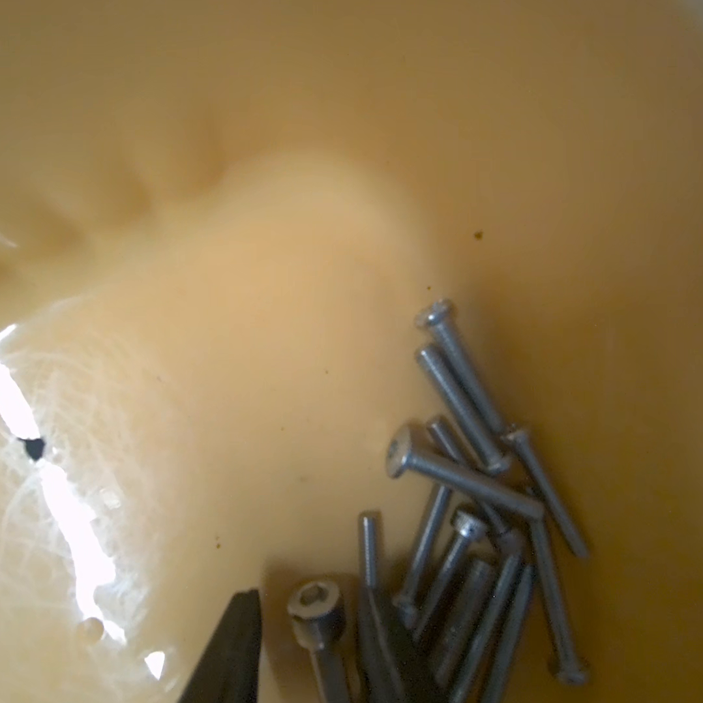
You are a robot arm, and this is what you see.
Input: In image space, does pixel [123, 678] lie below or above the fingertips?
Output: below
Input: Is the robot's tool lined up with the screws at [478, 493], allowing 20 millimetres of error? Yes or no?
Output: no
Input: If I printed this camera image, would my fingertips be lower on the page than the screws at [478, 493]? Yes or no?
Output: yes
